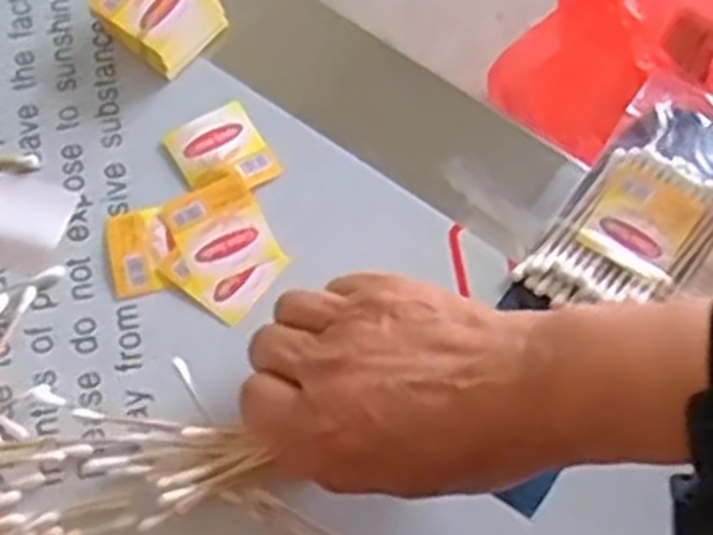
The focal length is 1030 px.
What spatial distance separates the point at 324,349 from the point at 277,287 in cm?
7.7

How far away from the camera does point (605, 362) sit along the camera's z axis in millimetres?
339

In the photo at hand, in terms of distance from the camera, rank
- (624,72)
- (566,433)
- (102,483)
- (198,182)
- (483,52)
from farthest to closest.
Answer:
1. (483,52)
2. (624,72)
3. (198,182)
4. (102,483)
5. (566,433)

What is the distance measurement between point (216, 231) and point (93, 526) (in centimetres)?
13.3

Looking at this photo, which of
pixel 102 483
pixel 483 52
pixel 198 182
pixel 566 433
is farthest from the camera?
pixel 483 52

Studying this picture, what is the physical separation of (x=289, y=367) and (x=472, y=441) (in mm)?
74

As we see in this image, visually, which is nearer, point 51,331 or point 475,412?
point 475,412

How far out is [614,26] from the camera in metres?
0.726

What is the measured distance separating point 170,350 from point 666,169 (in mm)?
226

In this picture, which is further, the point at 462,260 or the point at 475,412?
the point at 462,260

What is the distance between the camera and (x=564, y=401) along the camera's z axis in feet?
1.127

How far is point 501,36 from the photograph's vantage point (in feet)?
3.377

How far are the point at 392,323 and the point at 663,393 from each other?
9.8 cm

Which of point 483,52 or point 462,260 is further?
point 483,52

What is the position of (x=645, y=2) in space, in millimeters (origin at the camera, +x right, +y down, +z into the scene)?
(263, -240, 948)

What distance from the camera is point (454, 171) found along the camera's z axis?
0.464 m

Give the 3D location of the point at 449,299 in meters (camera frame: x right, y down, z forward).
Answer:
(0.034, 0.012, 0.379)

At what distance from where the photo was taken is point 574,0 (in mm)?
744

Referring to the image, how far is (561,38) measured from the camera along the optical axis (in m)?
0.762

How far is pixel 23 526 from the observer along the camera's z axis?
39.9cm

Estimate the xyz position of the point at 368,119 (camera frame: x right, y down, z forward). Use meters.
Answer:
(0.006, -0.068, 0.476)

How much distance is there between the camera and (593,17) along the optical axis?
732 millimetres

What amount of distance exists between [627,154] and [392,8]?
25.90 inches
